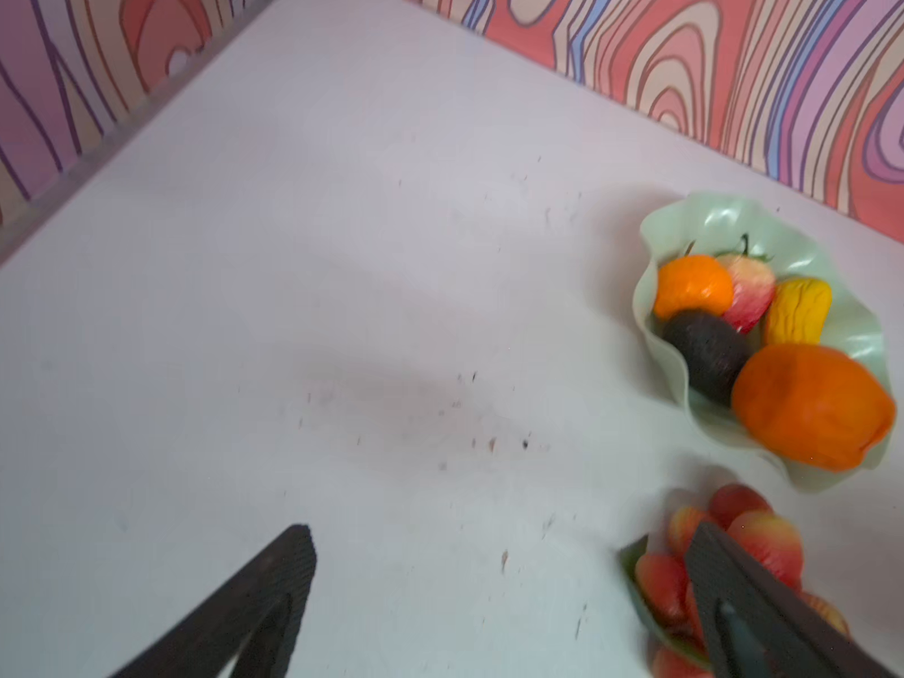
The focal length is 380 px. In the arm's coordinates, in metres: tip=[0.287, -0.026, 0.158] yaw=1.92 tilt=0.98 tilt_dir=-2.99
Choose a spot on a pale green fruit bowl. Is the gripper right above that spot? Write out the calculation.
Pale green fruit bowl: at (707, 212)
Going straight down, the gripper lands at: (416, 550)
Offset right in the picture ≈ 0.220 m
Offset up in the picture ≈ 0.240 m
Picture right, in the arm's axes = (cos(yaw), sin(yaw)) = (cos(1.92), sin(1.92)) = (-0.342, 0.940)
Picture up, in the arm's axes = (-sin(yaw), cos(yaw)) = (-0.940, -0.342)
Move = offset right × picture right + offset up × picture up = 0.220 × (-0.342, 0.940) + 0.240 × (-0.940, -0.342) = (-0.301, 0.125) m
New position = tip + move = (0.287, -0.026) + (-0.301, 0.125) = (-0.014, 0.099) m
Length of the move = √((-0.301)² + 0.125²) = 0.326 m
Lined up (within 0.02 m)? 0.326 ≥ 0.02, so no
